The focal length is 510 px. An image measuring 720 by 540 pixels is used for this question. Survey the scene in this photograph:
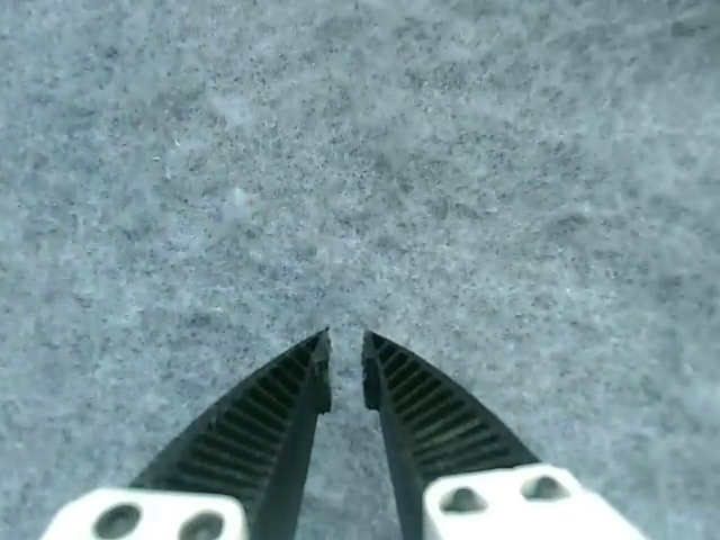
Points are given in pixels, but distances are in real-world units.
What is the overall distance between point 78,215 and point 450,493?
0.126 meters

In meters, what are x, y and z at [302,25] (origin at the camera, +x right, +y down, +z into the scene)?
(-0.016, -0.067, 0.140)

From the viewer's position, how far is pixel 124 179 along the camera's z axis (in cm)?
14.4

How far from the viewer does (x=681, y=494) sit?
12.2 centimetres

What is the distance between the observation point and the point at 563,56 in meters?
0.131

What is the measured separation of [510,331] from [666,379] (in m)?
0.039

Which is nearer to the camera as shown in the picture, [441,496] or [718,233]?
[441,496]

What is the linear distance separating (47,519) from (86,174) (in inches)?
3.79

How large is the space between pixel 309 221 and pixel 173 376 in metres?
0.056

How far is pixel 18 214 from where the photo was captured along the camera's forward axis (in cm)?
14.7

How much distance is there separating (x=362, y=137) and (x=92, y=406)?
104 millimetres

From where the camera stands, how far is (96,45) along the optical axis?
14.8 centimetres

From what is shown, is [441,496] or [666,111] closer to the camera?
[441,496]

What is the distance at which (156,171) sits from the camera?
0.143 meters

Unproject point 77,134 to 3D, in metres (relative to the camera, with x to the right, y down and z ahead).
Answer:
(-0.081, -0.039, 0.147)

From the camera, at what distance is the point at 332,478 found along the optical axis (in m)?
0.132

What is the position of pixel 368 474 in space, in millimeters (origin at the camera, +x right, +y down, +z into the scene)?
(2, 52, 131)

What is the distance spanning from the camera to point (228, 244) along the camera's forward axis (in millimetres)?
139

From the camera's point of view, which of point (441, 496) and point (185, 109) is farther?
point (185, 109)

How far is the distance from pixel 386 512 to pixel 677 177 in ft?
0.366

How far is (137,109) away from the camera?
0.476 ft
